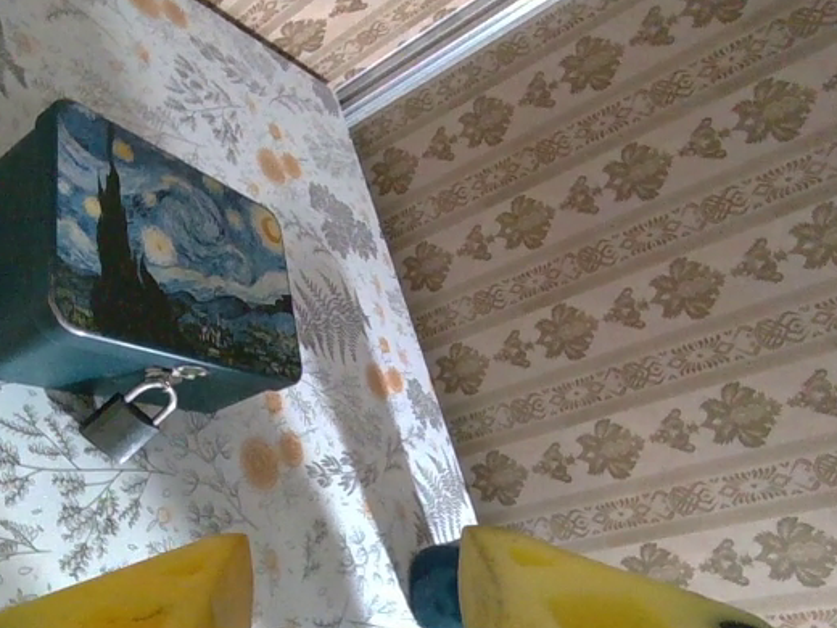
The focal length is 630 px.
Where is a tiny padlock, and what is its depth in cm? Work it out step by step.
Location: (119, 427)
Opposite edges: (98, 447), (169, 382)
Span in pixels = sqrt((169 - 98)^2 + (447 - 382)^2) = 96 px
Actual span: about 5.1 cm
Depth = focal length * actual span / span in pixels = 630 * 5.1 / 96 = 33.5 cm
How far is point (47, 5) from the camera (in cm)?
43.5
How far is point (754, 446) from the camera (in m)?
0.635
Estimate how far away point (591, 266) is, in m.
0.720
